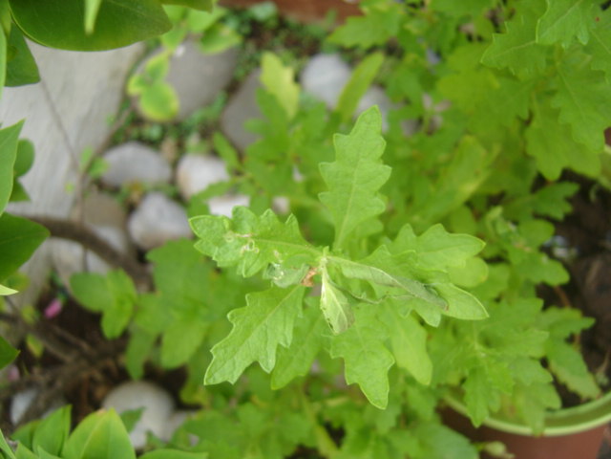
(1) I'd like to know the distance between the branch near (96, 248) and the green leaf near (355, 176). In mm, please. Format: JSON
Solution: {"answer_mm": 225}
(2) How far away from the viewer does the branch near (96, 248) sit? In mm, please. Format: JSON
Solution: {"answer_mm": 545}
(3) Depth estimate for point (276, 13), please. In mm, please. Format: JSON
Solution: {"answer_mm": 763}
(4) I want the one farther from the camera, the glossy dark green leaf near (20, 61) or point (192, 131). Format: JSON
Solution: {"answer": "point (192, 131)"}
